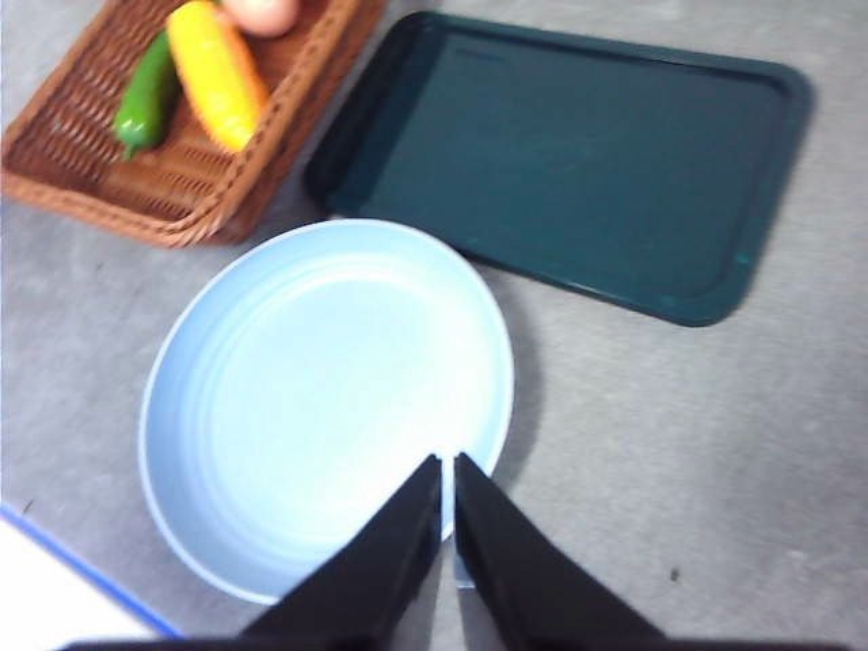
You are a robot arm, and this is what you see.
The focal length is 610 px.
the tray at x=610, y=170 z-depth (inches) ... 13.5
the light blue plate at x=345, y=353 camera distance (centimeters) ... 34.2
